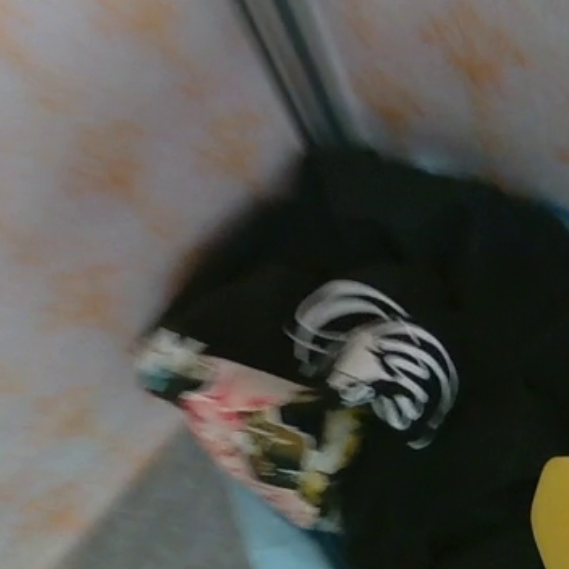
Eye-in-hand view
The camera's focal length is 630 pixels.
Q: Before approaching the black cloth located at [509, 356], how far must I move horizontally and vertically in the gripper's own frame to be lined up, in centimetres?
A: right: 13.4 centimetres / down: 9.8 centimetres
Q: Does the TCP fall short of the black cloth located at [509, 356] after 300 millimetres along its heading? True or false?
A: false
